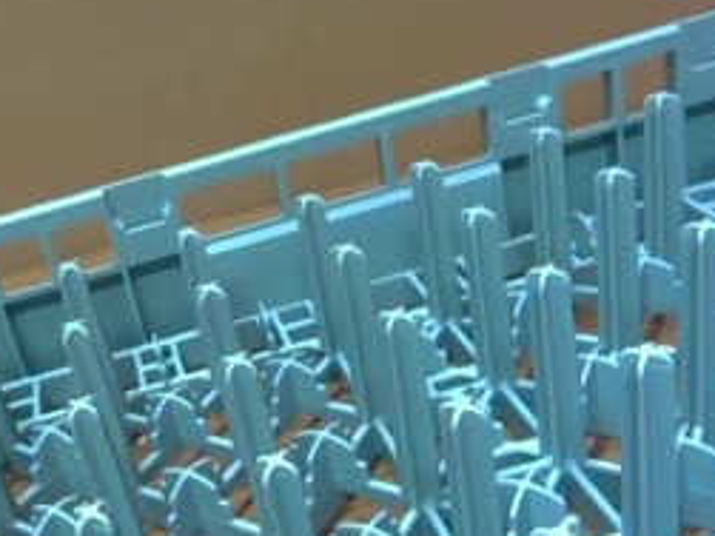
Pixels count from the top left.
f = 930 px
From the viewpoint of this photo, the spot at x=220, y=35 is 567 millimetres away.
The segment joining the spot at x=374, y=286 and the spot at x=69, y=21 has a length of 246 millimetres.
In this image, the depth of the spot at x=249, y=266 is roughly 458 millimetres.
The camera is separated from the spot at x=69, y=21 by 536 millimetres.
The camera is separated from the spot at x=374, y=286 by 477 millimetres.
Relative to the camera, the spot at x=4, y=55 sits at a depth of 533 millimetres.
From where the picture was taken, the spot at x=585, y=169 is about 490 millimetres away.
